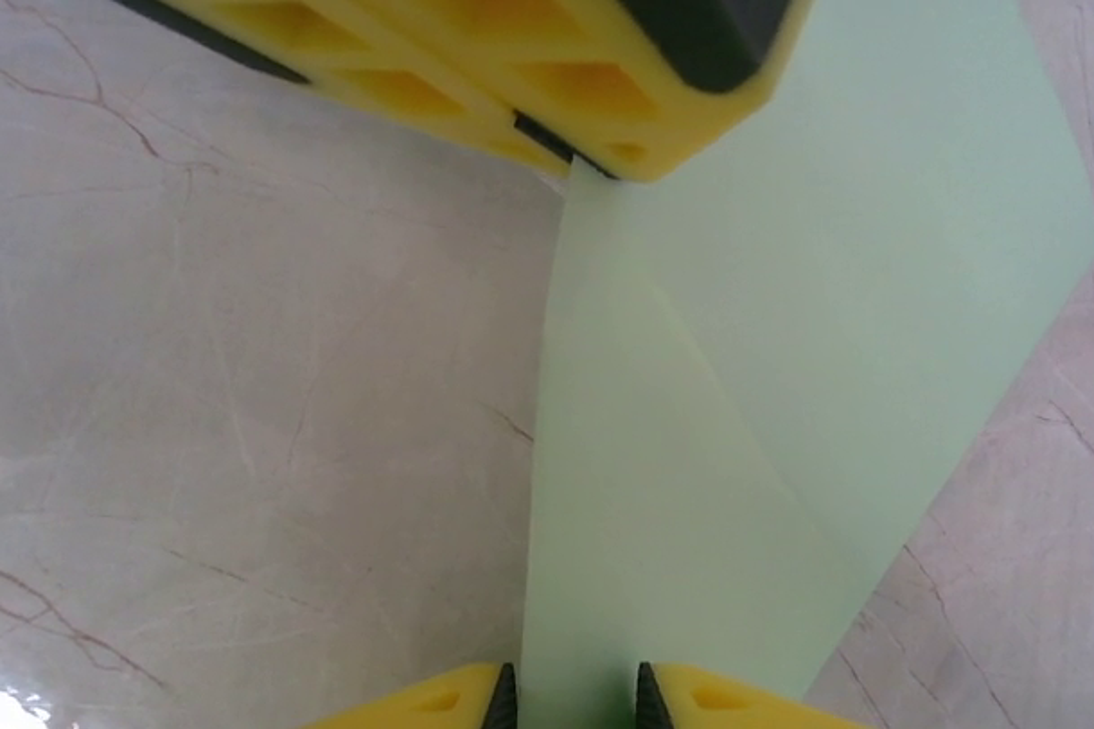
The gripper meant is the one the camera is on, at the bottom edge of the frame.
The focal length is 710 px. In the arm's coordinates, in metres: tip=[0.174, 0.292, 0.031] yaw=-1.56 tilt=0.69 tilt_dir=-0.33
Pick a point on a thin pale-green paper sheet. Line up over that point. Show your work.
Thin pale-green paper sheet: at (793, 324)
Going straight down, the gripper lands at: (542, 675)
Gap right in the image ≈ 0.048 m
Gap up in the image ≈ 0.061 m
Image right, in the arm's axes = (cos(yaw), sin(yaw)) = (cos(-1.56), sin(-1.56)) = (0.011, -1.000)
Image up, in the arm's axes = (-sin(yaw), cos(yaw)) = (1.000, 0.011)
Move = gap right · image right + gap up · image up = 0.048 · (0.011, -1.000) + 0.061 · (1.000, 0.011) = (0.062, -0.047) m
New position = tip + move = (0.174, 0.292) + (0.062, -0.047) = (0.236, 0.245) m
Distance to move = √(0.062² + (-0.047)²) = 0.078 m
Lined up to begin with (within 0.02 m)? 0.078 ≥ 0.02, so no
